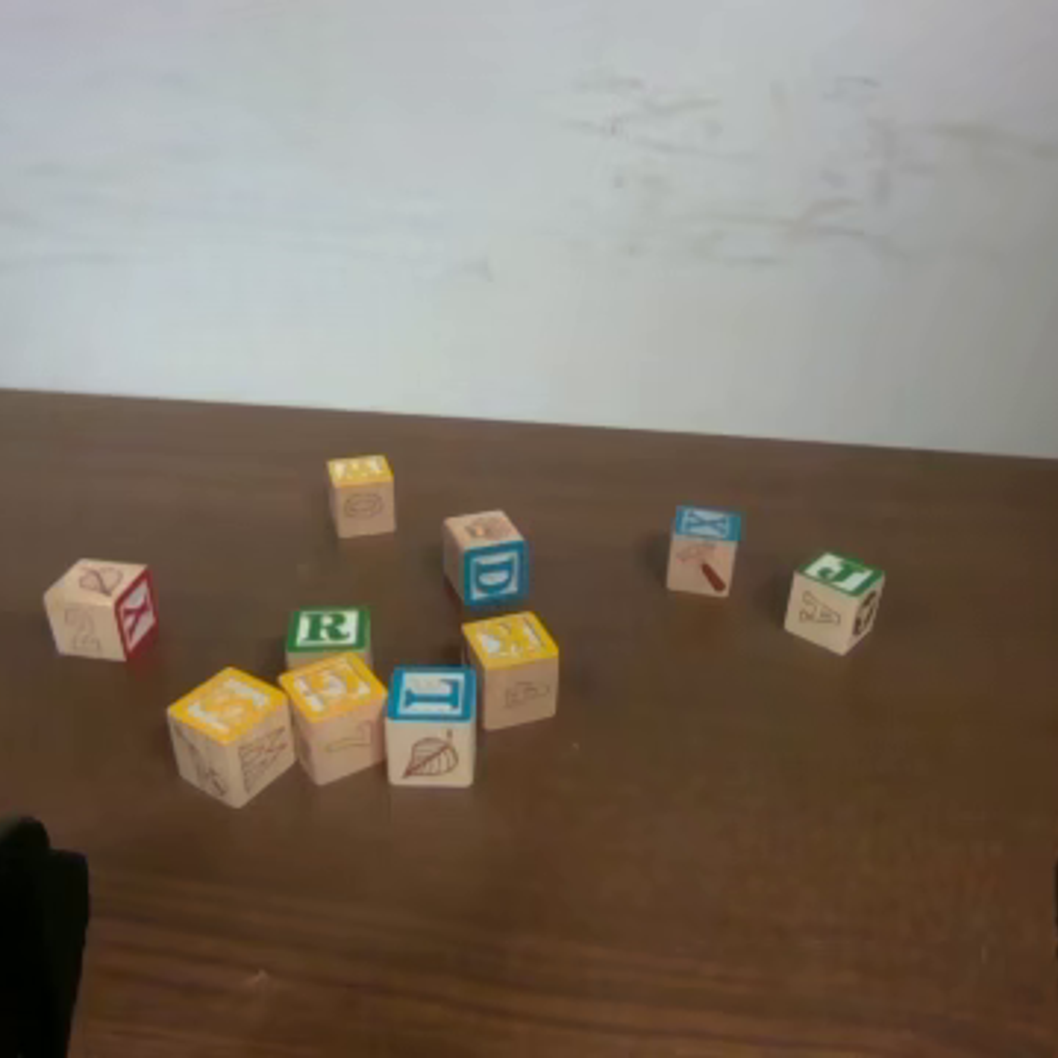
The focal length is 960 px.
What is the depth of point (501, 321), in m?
0.612
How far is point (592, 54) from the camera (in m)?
0.531
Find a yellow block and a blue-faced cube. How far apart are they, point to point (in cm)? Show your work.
Yellow block: at (512, 642), depth ≈ 36.9 cm
Blue-faced cube: at (433, 692), depth ≈ 34.0 cm
Offset across the image ≈ 3.1 cm
Depth offset = 36.9 - 34.0 = 2.9 cm
Distance = √(offset across the image² + depth offset²) = √(3.1² + 2.9²) = 4.2 cm
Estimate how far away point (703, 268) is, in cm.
58.3
